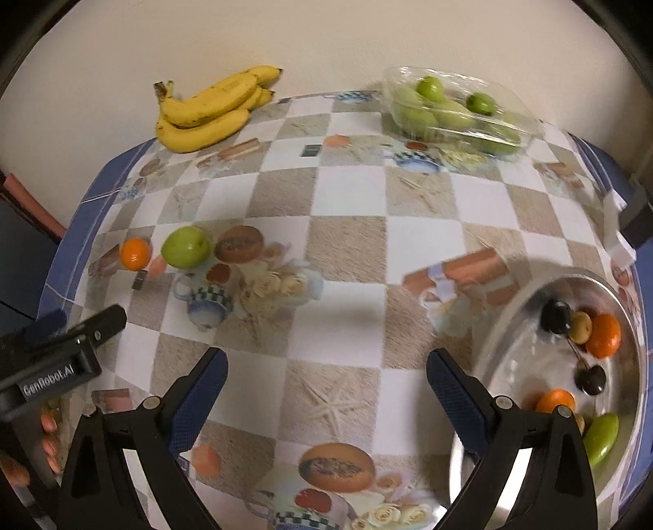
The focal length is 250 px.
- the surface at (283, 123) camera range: 297 millimetres
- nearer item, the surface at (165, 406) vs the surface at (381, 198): the surface at (165, 406)
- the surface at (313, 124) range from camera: 284 millimetres
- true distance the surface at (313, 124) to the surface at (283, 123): 47 millimetres
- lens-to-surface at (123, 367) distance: 192 millimetres
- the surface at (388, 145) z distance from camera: 244 millimetres
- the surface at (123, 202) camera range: 307 millimetres
